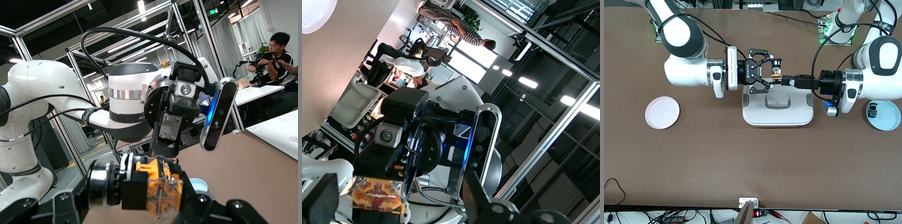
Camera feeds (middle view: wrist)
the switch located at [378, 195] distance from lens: 17 centimetres
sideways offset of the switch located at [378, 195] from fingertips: left: 2 centimetres
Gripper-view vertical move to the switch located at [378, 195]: down
